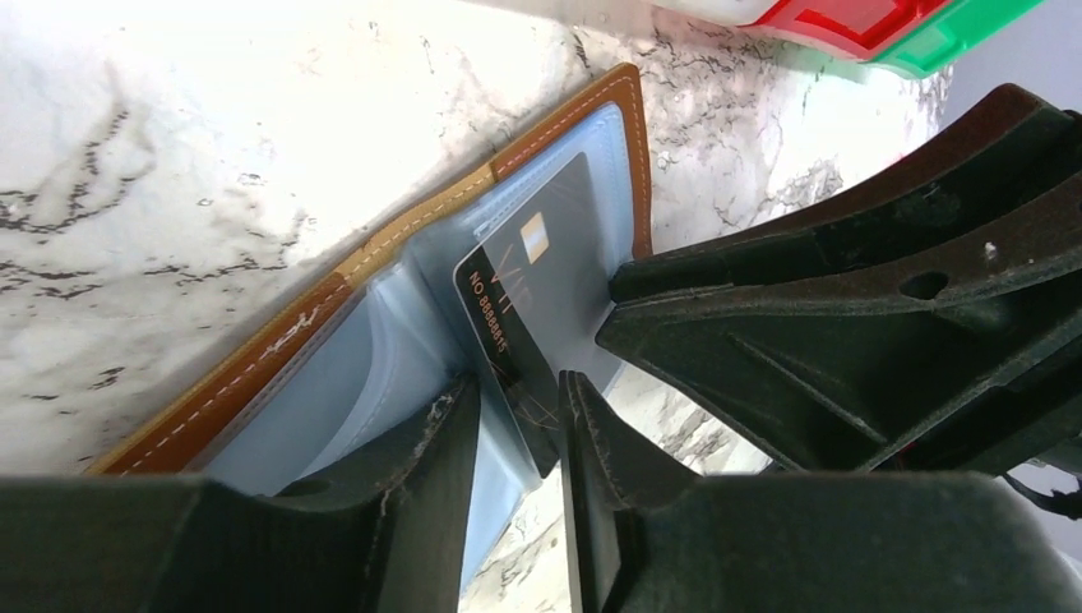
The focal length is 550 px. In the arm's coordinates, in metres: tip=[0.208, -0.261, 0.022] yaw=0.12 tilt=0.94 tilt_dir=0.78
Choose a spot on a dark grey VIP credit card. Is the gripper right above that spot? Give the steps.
Dark grey VIP credit card: pixel (531, 280)
Spot straight below the gripper: (515, 381)
Error right in the image ≈ 0.006 m
Error up in the image ≈ 0.027 m
Image right, in the arm's axes = (cos(yaw), sin(yaw)) = (cos(0.12), sin(0.12)) = (0.993, 0.120)
Image up, in the arm's axes = (-sin(yaw), cos(yaw)) = (-0.120, 0.993)
Move = error right × image right + error up × image up = 0.006 × (0.993, 0.120) + 0.027 × (-0.120, 0.993) = (0.003, 0.028) m
New position = tip + move = (0.208, -0.261) + (0.003, 0.028) = (0.211, -0.233) m
Length of the move = √(0.003² + 0.028²) = 0.028 m
Lined up (within 0.02 m)? 0.028 ≥ 0.02, so no
